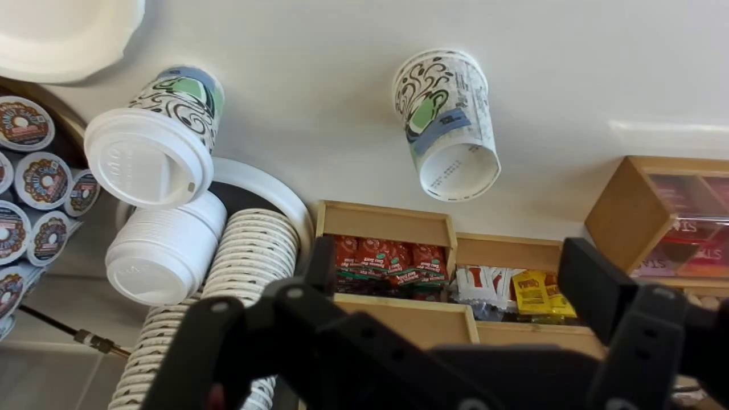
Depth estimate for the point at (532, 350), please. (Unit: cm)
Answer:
approx. 9.6 cm
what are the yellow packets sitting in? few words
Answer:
a wooden box
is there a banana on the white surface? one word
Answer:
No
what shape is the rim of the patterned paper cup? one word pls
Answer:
Round
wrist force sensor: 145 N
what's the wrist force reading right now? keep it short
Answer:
145 N
